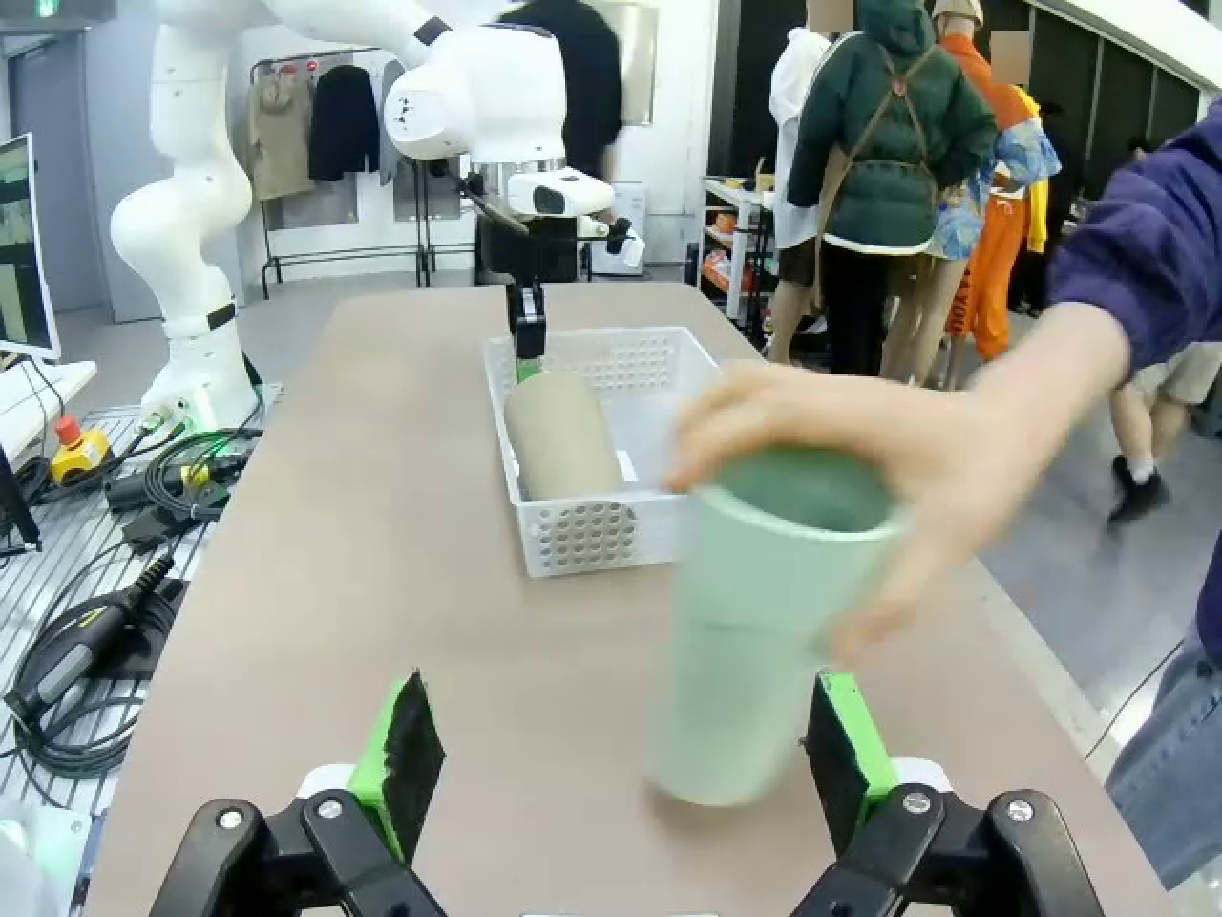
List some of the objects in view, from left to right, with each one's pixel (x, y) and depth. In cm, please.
1. beige shirt: [279, 102]; 304.0 cm
2. black shirt: [344, 136]; 326.9 cm
3. clothes rack: [424, 256]; 369.6 cm
4. beige cylinder: [562, 444]; 50.8 cm
5. white plastic basket: [642, 379]; 72.0 cm

